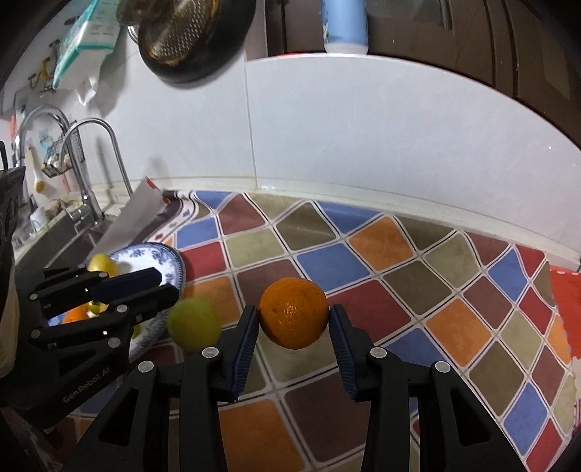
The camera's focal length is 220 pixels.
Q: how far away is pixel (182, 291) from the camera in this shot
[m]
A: 0.223 m from the camera.
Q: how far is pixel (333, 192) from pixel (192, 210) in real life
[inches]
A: About 10.1 in, straight-line.
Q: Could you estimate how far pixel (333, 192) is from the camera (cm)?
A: The camera is 30.8 cm from pixel (333, 192).
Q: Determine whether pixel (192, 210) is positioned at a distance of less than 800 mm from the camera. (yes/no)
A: yes
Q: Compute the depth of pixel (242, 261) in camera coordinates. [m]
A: 0.278 m.
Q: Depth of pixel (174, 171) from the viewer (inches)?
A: 14.9 in.
